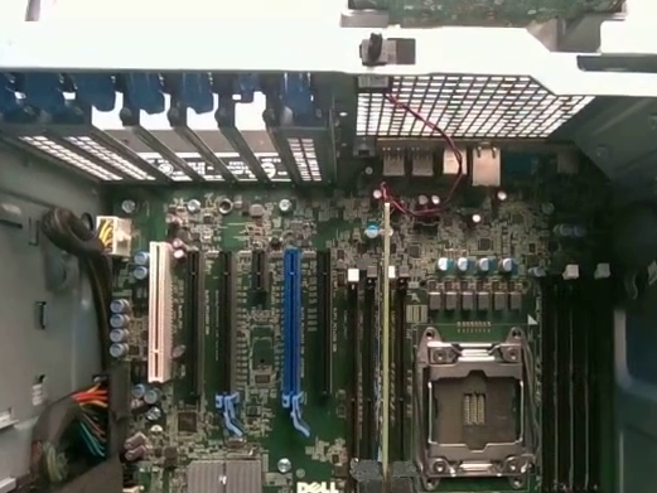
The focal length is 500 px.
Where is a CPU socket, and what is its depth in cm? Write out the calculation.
Location: (472, 396)
Endpoints: (475, 343), (475, 475)
Apparent size = 475 − 343 = 132 px
Actual size ≈ 8.4 cm
Distance from the camera = focal length × actual size ÷ apparent size = 500 × 8.4 ÷ 132 = 31.8 cm
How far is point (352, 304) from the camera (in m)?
0.317
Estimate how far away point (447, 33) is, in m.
0.173
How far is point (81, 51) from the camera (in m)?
0.169
